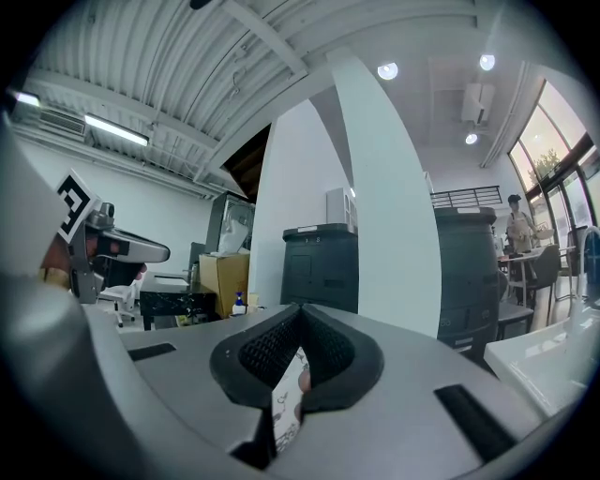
camera to the spot at (233, 159) distance pls
[feet]
7 ft
What's the depth of the spot at (198, 280) in this frame (feet)?
4 ft
Report the depth value at the spot at (203, 222). [feet]
11 ft
In three-dimensional space, how far apart are the spot at (198, 280) and the spot at (375, 116) (feet)?
6 ft
